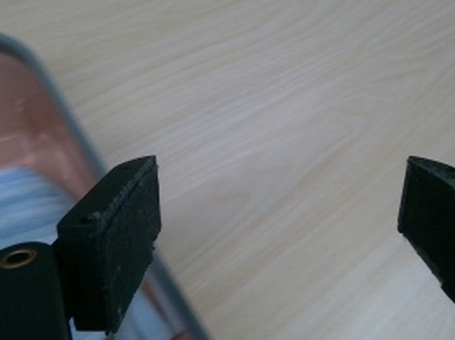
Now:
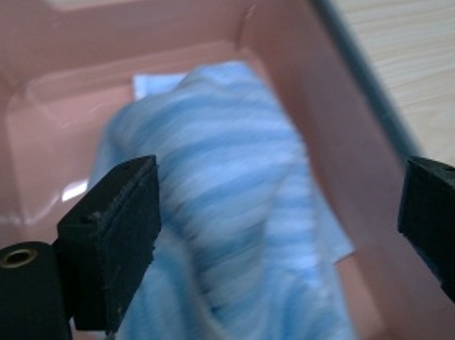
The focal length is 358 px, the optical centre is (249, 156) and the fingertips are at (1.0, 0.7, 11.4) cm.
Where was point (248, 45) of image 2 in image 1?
[44, 130]
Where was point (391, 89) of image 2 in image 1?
[213, 139]
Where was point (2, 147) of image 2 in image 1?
out of view
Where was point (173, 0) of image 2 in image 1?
out of view
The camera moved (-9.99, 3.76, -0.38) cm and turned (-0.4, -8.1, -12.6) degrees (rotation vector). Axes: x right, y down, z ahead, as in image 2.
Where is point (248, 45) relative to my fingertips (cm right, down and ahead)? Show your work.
Match in image 1: (44, 130)
Lens distortion: small
Corrected for the turn = (44, 130) rotated by (0.4, 8.1, 12.6) degrees = (116, 93)
Disparity in x = 116 − 248 = -132 px
Pixels from centre = 116 − 249 = -133 px
Depth = (focal length × move right − pixels from centre × move ahead) / disparity = (358 × (-9.99) − (-133) × (-0.38)) / (-132) = (-3576.42 − 50.54) / (-132) = -3626.96 / (-132) = 27.5 cm
Right of the camera = (x − centre x) × depth / focal length = (248 − 249) × 27.5 / 358 = -0.1 cm
Down from the camera = (y − centre y) × depth / focal length = (45 − 156) × 27.5 / 358 = -8.5 cm
Offset = (right, down, depth) − fingertips = (-0.1, -8.5, 27.5) − (1.0, 0.7, 11.4) = (-1.1, -9.2, 16.1) cm
Between the fingers? no
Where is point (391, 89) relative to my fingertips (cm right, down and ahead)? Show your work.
Match in image 1: (213, 139)
Lens distortion: small
Corrected for the turn = (213, 139) rotated by (0.4, 8.1, 12.6) degrees = (268, 135)
Disparity in x = 268 − 391 = -123 px
Pixels from centre = 268 − 249 = 19 px
Depth = (focal length × move right − pixels from centre × move ahead) / disparity = (358 × (-9.99) − 19 × (-0.38)) / (-123) = (-3576.42 − (-7.22)) / (-123) = -3569.2 / (-123) = 29.0 cm
Right of the camera = (x − centre x) × depth / focal length = (391 − 249) × 29.0 / 358 = 11.5 cm
Down from the camera = (y − centre y) × depth / focal length = (89 − 156) × 29.0 / 358 = -5.4 cm
Offset = (right, down, depth) − fingertips = (11.5, -5.4, 29.0) − (1.0, 0.7, 11.4) = (10.5, -6.1, 17.6) cm
Between the fingers? no
